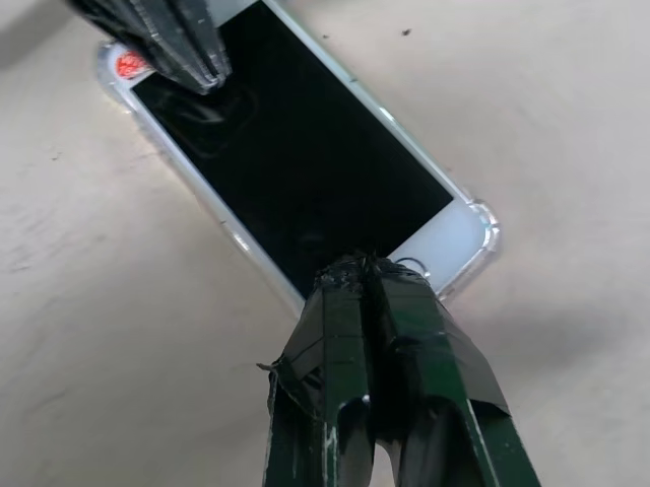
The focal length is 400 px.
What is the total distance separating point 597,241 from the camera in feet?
0.37

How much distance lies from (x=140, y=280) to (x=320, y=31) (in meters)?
0.10

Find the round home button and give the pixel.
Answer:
[410,265]

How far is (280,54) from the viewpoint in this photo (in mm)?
125

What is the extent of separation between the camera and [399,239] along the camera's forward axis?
10.8 centimetres

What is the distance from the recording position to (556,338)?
4.19 inches

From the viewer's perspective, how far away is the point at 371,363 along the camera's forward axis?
0.211 ft

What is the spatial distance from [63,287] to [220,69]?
3.11 inches

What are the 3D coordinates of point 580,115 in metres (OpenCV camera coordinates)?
(0.082, -0.040, 0.124)

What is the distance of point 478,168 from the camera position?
11.9 cm

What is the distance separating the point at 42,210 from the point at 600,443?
169 millimetres

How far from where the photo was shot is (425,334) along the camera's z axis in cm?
6.3

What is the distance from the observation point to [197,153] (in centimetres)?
11.8

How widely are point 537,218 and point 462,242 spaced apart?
0.03m

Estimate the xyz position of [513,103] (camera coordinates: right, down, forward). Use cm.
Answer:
(6.1, -4.4, 12.5)

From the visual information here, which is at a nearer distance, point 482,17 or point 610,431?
point 610,431
